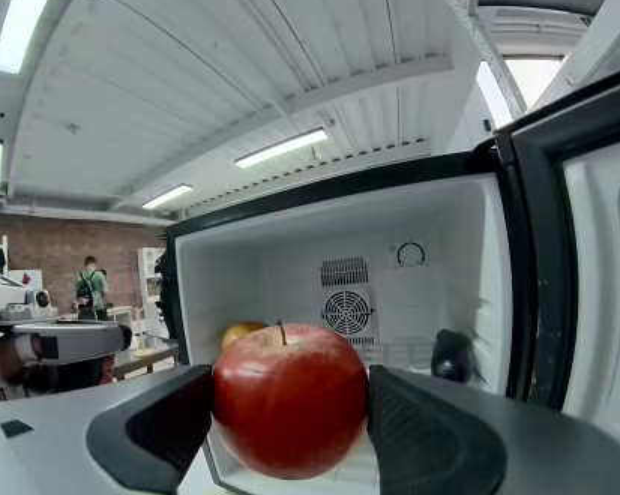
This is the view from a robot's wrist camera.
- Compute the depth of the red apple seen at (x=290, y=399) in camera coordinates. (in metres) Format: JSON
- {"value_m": 0.07}
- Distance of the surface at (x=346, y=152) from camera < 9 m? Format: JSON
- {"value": true}
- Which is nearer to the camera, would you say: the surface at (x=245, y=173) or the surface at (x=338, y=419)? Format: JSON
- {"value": "surface at (x=338, y=419)"}
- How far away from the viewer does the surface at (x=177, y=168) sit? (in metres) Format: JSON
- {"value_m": 2.72}
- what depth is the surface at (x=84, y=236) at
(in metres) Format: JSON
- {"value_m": 2.98}
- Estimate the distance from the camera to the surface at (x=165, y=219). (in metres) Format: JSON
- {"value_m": 4.15}
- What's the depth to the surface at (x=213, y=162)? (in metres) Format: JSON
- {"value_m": 2.97}
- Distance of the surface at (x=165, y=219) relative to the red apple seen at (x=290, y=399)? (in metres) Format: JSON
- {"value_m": 5.09}
